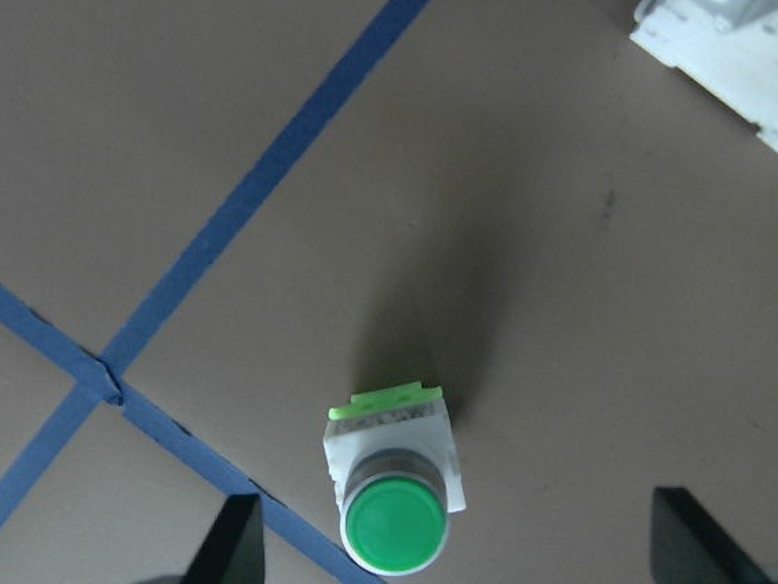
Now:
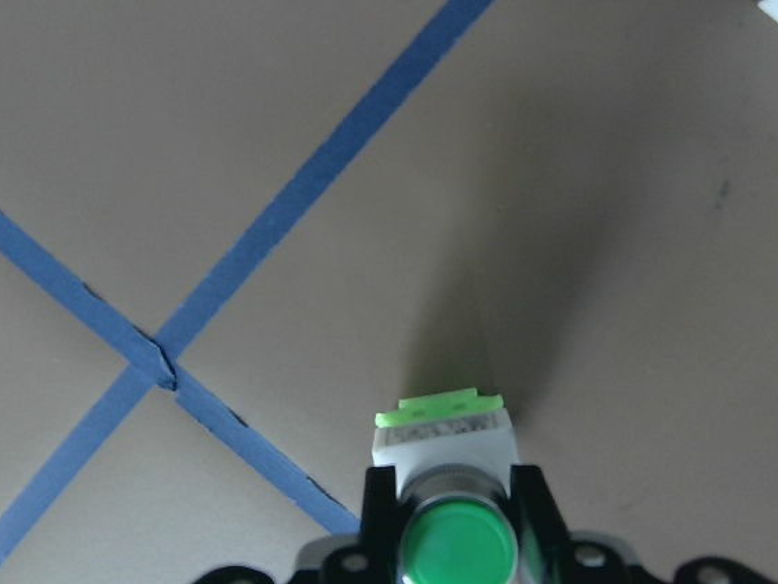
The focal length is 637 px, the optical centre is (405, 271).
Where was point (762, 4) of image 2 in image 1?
[632, 36]
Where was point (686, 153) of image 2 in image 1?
[575, 169]
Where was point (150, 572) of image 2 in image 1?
[105, 579]
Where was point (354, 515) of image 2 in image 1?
[294, 512]
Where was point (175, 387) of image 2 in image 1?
[121, 402]
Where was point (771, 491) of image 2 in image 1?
[670, 466]
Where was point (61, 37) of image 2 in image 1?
[1, 82]
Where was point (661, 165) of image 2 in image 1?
[554, 180]
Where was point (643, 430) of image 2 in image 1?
[553, 418]
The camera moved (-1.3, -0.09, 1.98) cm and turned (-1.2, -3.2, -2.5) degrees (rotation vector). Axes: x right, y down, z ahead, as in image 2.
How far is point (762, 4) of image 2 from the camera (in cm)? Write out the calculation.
Match in image 1: (632, 36)
Lens distortion: small
With the camera's turn undone = (632, 36) rotated by (1.2, 3.2, 2.5) degrees = (686, 26)
Parallax in x = 686 - 762 = -76 px
Pixels from centre = 686 - 405 = 281 px
Depth = (focal length * move right - pixels from centre * move ahead) / parallax = (637 * (-1.3) - 281 * 1.98) / (-76) = (-828.1 - 556.38) / (-76) = -1384.48 / (-76) = 18.2 cm
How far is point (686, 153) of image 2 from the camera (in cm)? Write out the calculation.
Match in image 1: (575, 169)
Lens distortion: small
With the camera's turn undone = (575, 169) rotated by (1.2, 3.2, 2.5) degrees = (619, 162)
Parallax in x = 619 - 686 = -67 px
Pixels from centre = 619 - 405 = 214 px
Depth = (focal length * move right - pixels from centre * move ahead) / parallax = (637 * (-1.3) - 214 * 1.98) / (-67) = (-828.1 - 423.72) / (-67) = -1251.82 / (-67) = 18.7 cm
